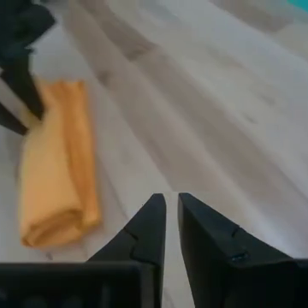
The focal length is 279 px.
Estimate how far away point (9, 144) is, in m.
0.33
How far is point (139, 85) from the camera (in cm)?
31.5
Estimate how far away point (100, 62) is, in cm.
35.7
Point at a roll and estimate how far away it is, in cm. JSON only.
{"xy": [59, 162], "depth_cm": 26.4}
